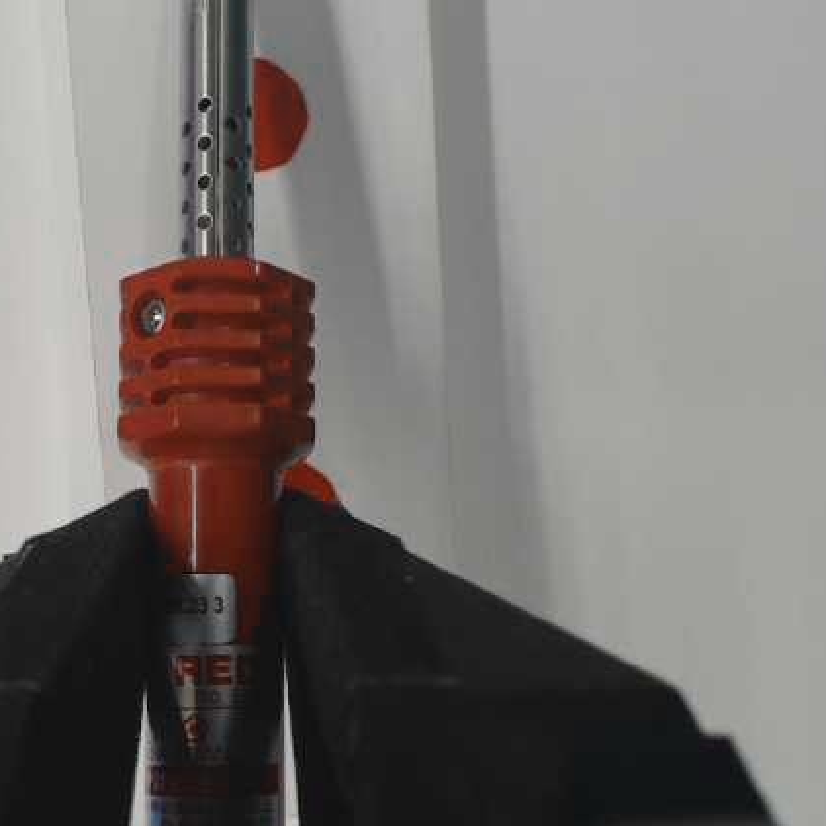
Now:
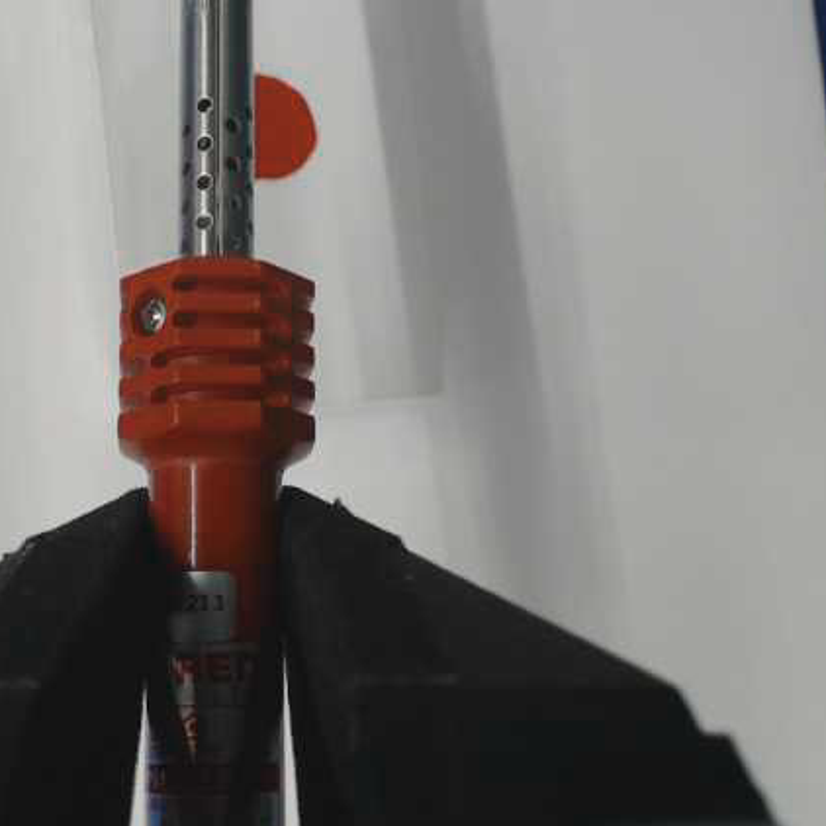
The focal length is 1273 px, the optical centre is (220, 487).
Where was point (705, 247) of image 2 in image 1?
[753, 594]
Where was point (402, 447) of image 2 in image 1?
hidden
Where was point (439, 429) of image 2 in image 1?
hidden
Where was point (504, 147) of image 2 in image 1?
[541, 482]
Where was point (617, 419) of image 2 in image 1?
hidden
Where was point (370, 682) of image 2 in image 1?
on the gripper
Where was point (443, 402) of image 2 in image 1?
hidden
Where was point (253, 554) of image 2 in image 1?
moved
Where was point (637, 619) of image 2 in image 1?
out of view
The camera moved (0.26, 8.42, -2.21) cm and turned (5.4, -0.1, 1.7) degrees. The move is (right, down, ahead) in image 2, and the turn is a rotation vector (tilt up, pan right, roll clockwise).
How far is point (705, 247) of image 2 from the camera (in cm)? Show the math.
In image 1: (753, 594)
Lens distortion: small
Corrected for the turn = (753, 594) rotated by (-5.4, 0.1, -1.7) degrees = (767, 700)
Disparity in y = 700 - 247 = 453 px
Pixels from centre = 700 - 487 = 213 px
Depth = (focal length · move down - pixels from centre · move ahead) / disparity = (1273 · 8.42 - 213 · (-2.21)) / 453 = (10718.66 - (-470.73)) / 453 = 11189.39 / 453 = 24.7 cm
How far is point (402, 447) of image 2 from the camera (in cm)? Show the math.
In image 1: hidden, so can't triangulate
Estimated depth ≈ 24.1 cm
